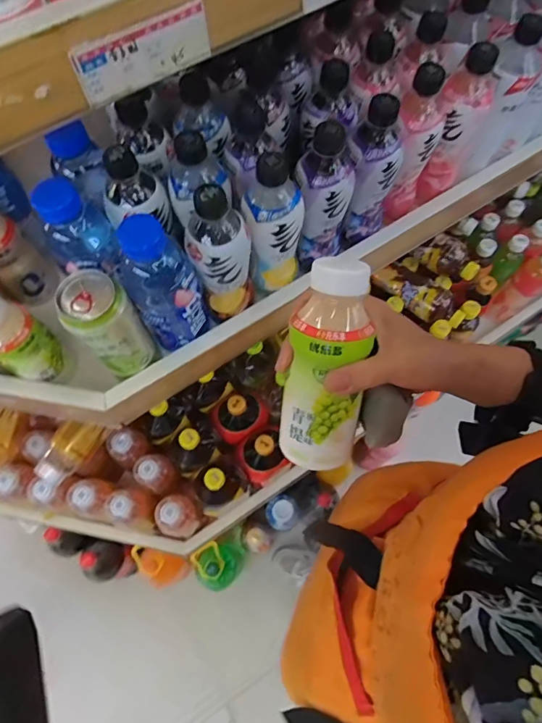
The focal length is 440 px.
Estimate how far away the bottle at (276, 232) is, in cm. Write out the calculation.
Endpoints: (264, 152), (286, 285)
True size ≈ 14.9 cm
Apparent size = √((286 - 264)² + (285 - 152)²) = 135 px
Depth = focal length × true size / apparent size = 440 × 14.9 / 135 = 48.6 cm
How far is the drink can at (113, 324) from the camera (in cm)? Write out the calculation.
Endpoints: (71, 273), (137, 373)
True size ≈ 12.5 cm
Apparent size = √((137 - 71)² + (373 - 273)²) = 120 px
Depth = focal length × true size / apparent size = 440 × 12.5 / 120 = 45.8 cm
